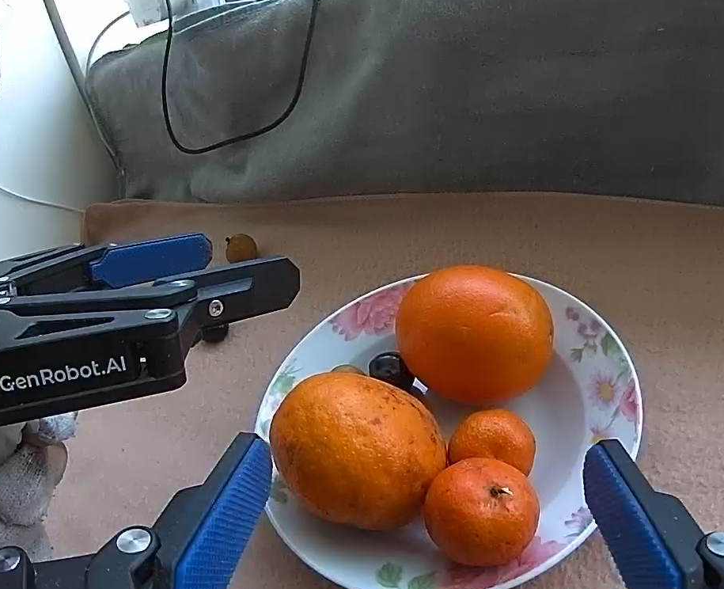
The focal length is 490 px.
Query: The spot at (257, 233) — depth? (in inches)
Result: Somewhere near 17.1 in.
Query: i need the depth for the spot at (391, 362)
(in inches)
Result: I'd estimate 9.8 in.
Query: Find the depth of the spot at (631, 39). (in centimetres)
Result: Estimated at 22.8 cm.
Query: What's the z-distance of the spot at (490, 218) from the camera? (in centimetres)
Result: About 34.2 cm.
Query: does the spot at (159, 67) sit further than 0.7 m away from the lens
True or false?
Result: False
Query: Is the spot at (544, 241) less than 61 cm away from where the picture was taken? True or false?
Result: True
